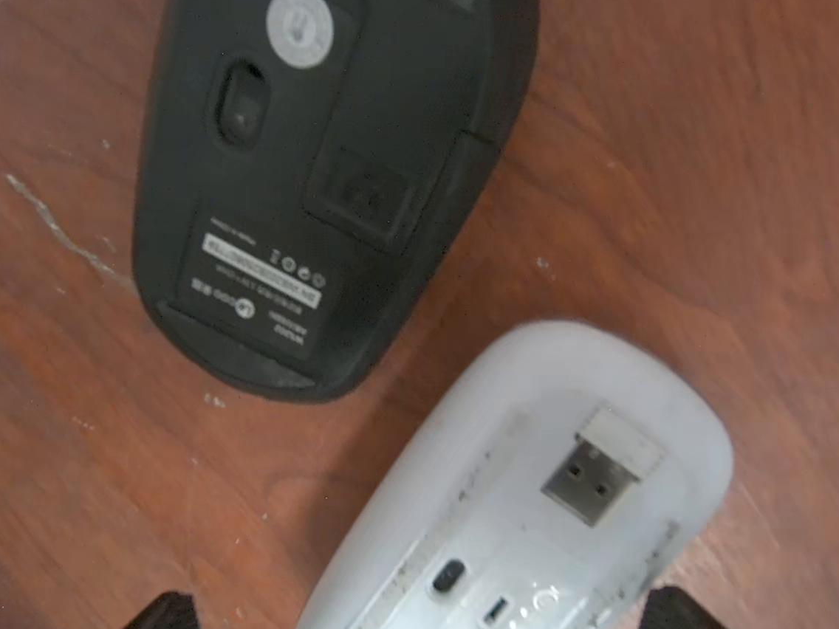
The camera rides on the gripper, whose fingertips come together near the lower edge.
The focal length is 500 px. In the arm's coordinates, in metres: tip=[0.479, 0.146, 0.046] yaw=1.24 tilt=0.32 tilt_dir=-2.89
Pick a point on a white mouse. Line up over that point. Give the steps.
White mouse: pixel (562, 472)
Spot straight below the gripper: (436, 579)
Error right in the image ≈ 0.024 m
Error up in the image ≈ 0.024 m
Image right, in the arm's axes = (cos(yaw), sin(yaw)) = (cos(1.24), sin(1.24)) = (0.325, 0.946)
Image up, in the arm's axes = (-sin(yaw), cos(yaw)) = (-0.946, 0.325)
Move = error right × image right + error up × image up = 0.024 × (0.325, 0.946) + 0.024 × (-0.946, 0.325) = (-0.015, 0.031) m
Target = tip + move = (0.479, 0.146) + (-0.015, 0.031) = (0.464, 0.177) m
Length of the move = √((-0.015)² + 0.031²) = 0.034 m
Lined up before moving (within 0.02 m)? 0.034 ≥ 0.02, so no
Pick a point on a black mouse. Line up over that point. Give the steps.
Black mouse: pixel (346, 55)
Spot straight below the gripper: (436, 579)
Error right in the image ≈ -0.016 m
Error up in the image ≈ 0.095 m
Image right, in the arm's axes = (cos(yaw), sin(yaw)) = (cos(1.24), sin(1.24)) = (0.325, 0.946)
Image up, in the arm's axes = (-sin(yaw), cos(yaw)) = (-0.946, 0.325)
Move = error right × image right + error up × image up = -0.016 × (0.325, 0.946) + 0.095 × (-0.946, 0.325) = (-0.095, 0.016) m
Target = tip + move = (0.479, 0.146) + (-0.095, 0.016) = (0.384, 0.162) m
Length of the move = √((-0.095)² + 0.016²) = 0.096 m
Lined up before moving (within 0.02 m)? 0.096 ≥ 0.02, so no
